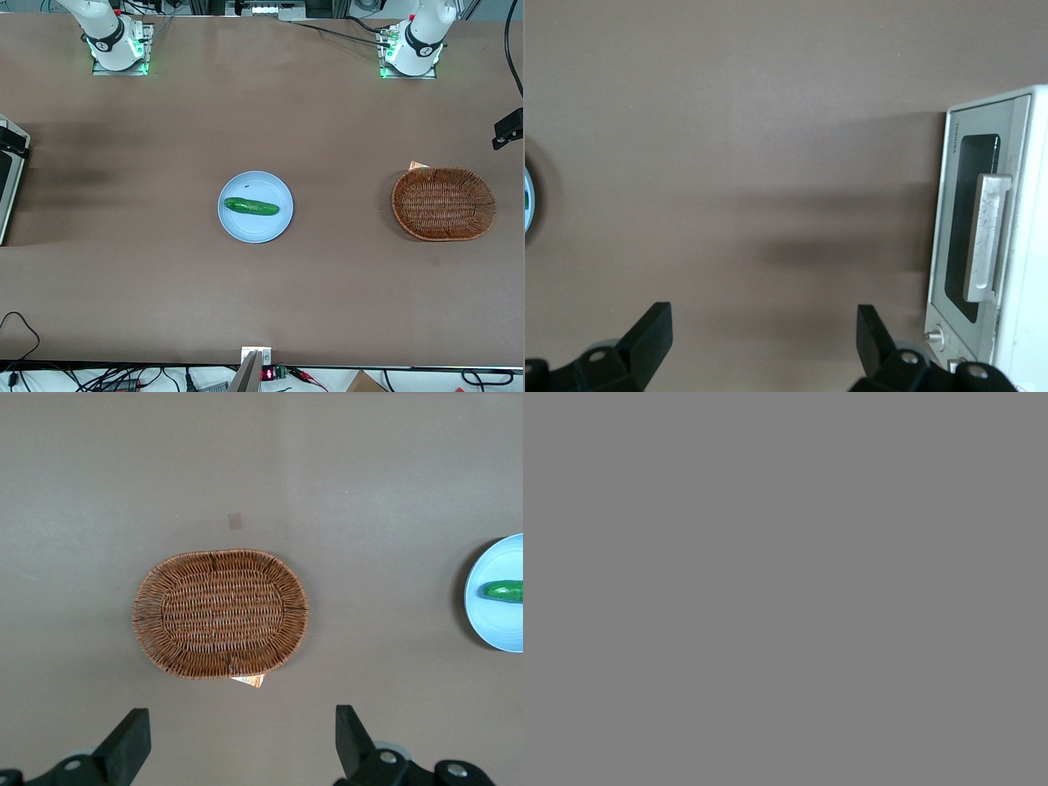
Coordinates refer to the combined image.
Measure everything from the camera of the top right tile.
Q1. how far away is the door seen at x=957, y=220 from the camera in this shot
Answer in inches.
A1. Estimated at 16 inches.

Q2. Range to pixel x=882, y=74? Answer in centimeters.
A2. Roughly 47 centimeters.

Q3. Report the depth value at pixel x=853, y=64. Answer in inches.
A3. It's about 19 inches away.

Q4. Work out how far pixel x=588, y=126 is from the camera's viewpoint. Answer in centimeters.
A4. Close to 49 centimeters.

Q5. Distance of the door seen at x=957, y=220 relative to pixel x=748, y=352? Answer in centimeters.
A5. Somewhere around 41 centimeters.

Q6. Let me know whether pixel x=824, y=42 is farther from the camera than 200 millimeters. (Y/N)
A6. Y

